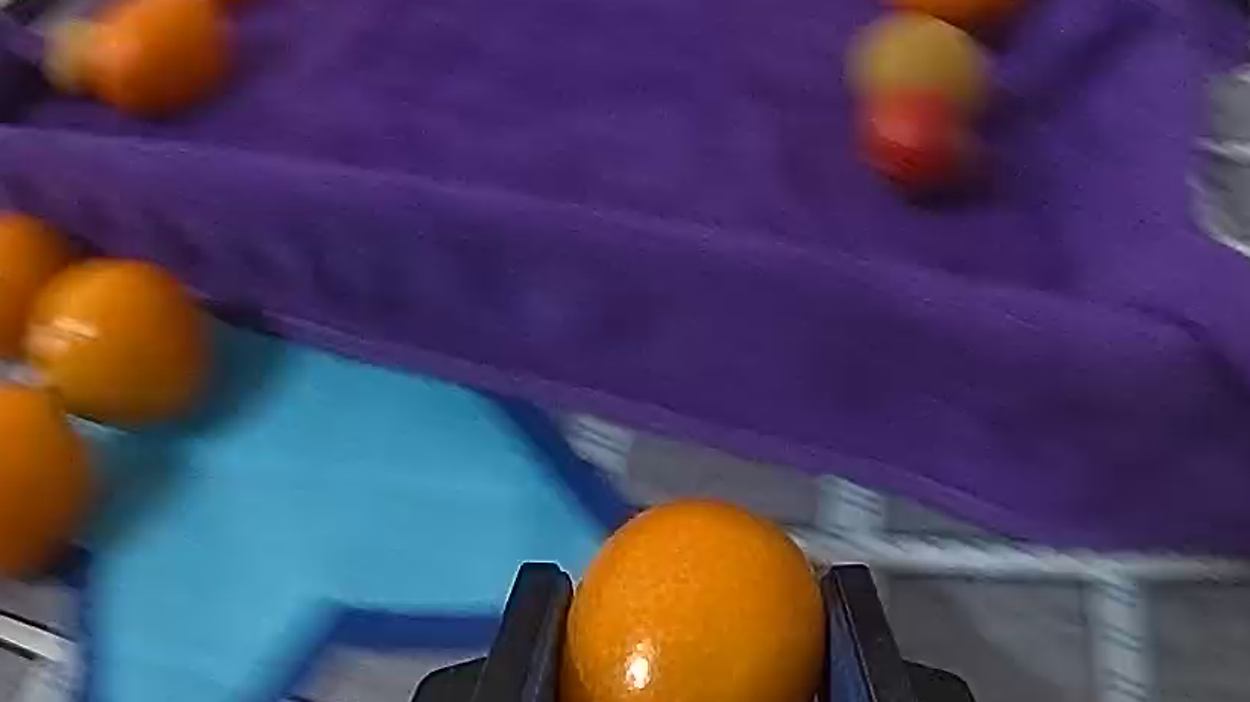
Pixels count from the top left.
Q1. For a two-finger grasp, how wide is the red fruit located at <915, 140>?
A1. 2.3 centimeters

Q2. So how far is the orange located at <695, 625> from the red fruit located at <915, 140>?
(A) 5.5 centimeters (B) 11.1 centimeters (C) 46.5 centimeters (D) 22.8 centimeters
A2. B

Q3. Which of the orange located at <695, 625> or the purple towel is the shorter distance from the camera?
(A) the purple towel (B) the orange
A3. B

